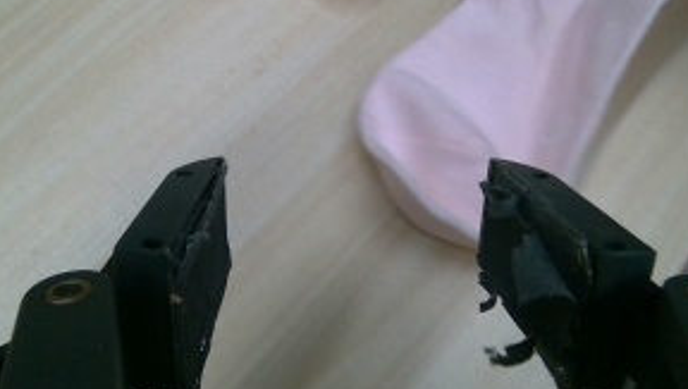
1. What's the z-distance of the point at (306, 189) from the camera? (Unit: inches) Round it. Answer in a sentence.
The distance between the lens and the point at (306, 189) is 7 in.
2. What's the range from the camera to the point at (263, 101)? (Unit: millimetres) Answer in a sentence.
Measured from the camera, the point at (263, 101) is 174 mm away.
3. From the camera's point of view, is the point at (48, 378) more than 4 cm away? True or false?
True.
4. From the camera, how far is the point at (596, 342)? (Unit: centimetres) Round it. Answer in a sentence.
The point at (596, 342) sits 8 cm from the camera.
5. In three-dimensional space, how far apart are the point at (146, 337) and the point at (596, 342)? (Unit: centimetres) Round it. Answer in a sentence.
A straight line from the point at (146, 337) to the point at (596, 342) would be 6 cm long.
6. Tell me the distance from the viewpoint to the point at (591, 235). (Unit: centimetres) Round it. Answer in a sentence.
The distance from the camera to the point at (591, 235) is 8 cm.
